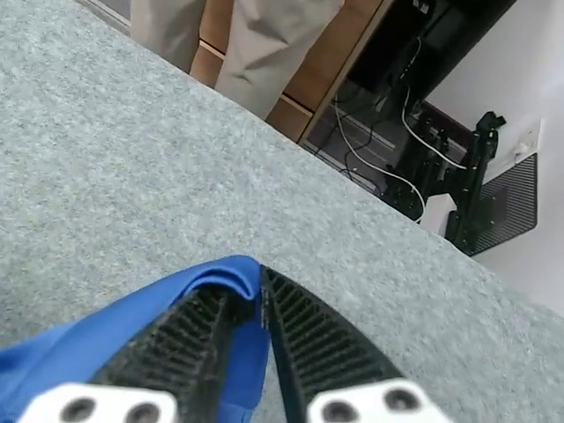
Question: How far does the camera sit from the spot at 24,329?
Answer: ~245 mm

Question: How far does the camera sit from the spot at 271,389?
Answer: ~264 mm

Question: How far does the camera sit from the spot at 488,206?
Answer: ~872 mm

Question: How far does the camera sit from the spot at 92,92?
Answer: ~332 mm

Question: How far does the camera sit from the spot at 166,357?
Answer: ~89 mm

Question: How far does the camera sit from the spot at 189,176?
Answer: ~320 mm

